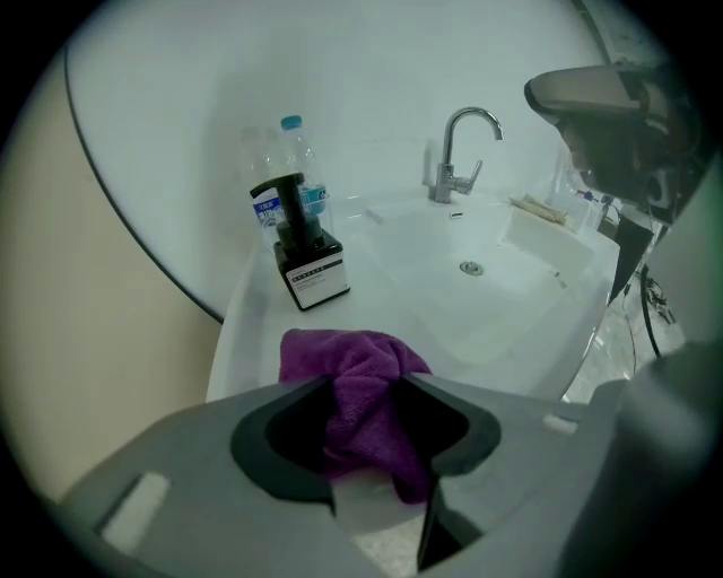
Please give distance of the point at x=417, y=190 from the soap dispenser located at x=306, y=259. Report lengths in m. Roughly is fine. ~0.45 m
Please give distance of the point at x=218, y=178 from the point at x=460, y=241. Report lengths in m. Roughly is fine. ~0.65 m
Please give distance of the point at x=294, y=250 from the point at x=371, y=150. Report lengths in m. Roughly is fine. ~0.38 m
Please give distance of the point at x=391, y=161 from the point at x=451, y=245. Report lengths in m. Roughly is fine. ~0.29 m
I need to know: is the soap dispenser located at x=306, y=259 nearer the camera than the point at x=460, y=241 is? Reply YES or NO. YES
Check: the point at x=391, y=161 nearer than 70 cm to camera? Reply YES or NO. YES
